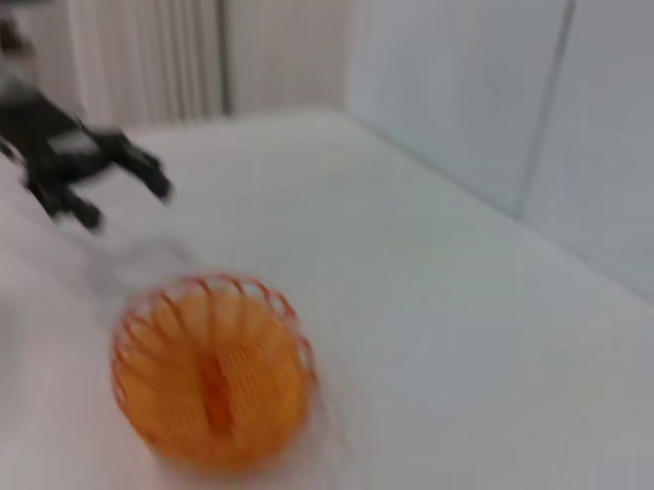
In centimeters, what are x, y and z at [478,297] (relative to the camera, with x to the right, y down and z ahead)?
(13.0, 4.6, 55.5)

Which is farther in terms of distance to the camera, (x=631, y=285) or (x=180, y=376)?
(x=631, y=285)

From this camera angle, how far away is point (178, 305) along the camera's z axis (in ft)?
1.563

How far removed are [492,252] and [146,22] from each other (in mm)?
1368

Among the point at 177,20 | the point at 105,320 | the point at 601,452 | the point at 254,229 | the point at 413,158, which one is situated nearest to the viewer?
the point at 601,452

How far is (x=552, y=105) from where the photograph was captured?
24.50 inches

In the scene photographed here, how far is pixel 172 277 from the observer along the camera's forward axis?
1.866 ft

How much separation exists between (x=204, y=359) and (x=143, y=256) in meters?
0.179

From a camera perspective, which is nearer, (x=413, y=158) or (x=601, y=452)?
(x=601, y=452)

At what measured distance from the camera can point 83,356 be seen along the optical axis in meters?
0.473

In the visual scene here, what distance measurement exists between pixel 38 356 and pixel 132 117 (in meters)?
1.534

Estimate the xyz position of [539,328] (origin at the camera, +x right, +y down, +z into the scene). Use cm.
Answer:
(17.1, 6.8, 51.8)

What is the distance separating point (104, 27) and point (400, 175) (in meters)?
1.283

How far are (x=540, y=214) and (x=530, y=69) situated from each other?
0.494 ft

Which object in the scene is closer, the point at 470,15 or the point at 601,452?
the point at 601,452

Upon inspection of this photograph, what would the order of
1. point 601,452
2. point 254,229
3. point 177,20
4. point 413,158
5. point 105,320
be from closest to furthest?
point 601,452
point 105,320
point 254,229
point 413,158
point 177,20

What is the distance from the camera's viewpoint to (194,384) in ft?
1.458

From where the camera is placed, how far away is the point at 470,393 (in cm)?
44.9

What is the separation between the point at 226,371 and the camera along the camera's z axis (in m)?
0.456

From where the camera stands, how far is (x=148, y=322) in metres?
0.462

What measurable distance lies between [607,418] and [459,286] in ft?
0.577

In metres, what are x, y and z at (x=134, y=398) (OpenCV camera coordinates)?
(-0.135, 0.104, 0.423)

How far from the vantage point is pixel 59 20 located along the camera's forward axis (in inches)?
80.61
